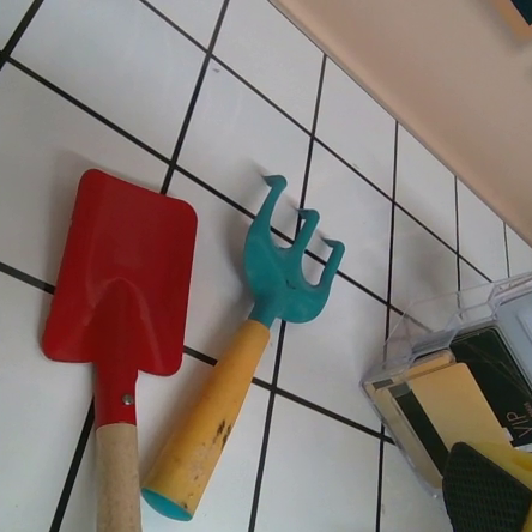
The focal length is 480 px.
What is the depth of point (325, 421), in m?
0.289
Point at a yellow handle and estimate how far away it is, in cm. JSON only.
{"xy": [179, 478], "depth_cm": 19.8}
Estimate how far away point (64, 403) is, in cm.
20.2
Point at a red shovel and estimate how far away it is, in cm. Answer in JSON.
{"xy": [120, 302], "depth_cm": 21.7}
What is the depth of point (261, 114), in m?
0.332
